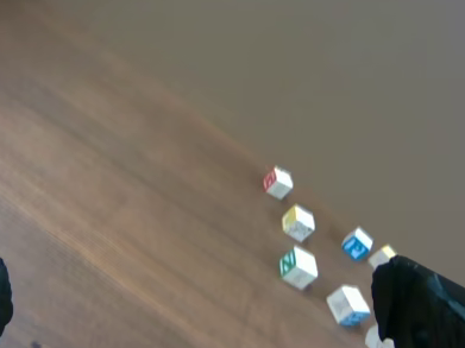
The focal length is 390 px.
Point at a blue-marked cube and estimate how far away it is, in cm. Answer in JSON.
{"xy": [350, 310], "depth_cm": 43.0}
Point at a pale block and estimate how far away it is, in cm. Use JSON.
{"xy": [297, 217], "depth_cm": 51.3}
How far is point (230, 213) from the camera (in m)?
0.485
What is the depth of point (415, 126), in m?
0.574
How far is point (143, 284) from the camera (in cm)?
33.4
